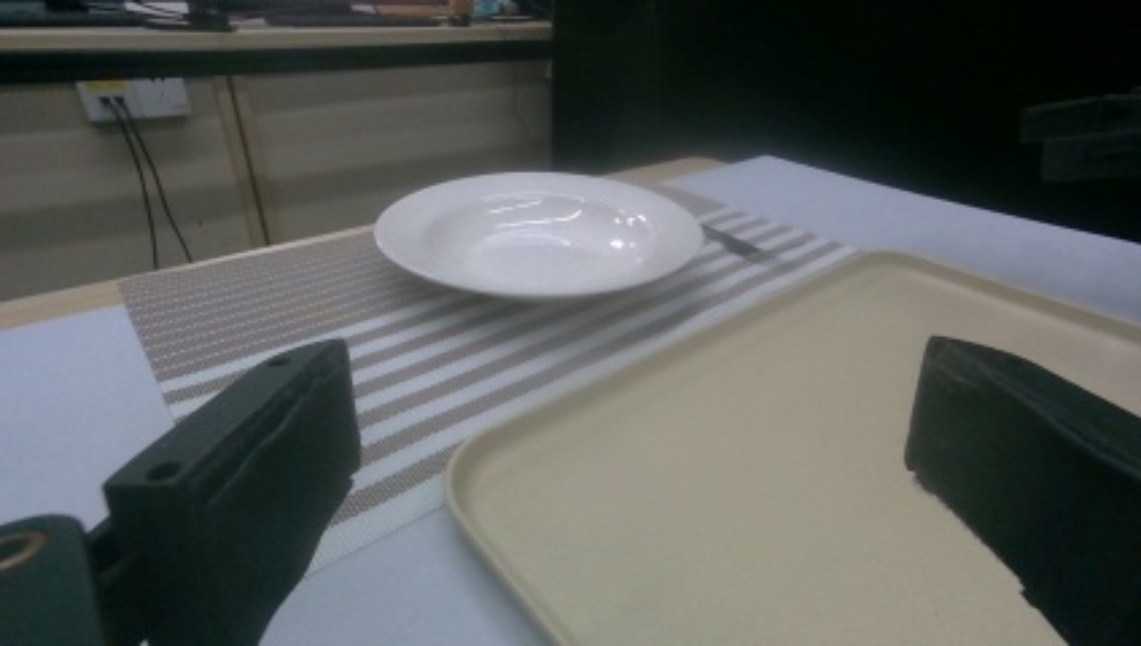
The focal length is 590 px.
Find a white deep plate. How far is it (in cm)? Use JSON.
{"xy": [534, 235], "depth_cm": 44.0}
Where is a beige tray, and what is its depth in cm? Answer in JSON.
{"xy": [695, 507], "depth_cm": 22.3}
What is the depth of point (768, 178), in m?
0.62
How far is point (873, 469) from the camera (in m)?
0.24
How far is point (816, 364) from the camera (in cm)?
30.9
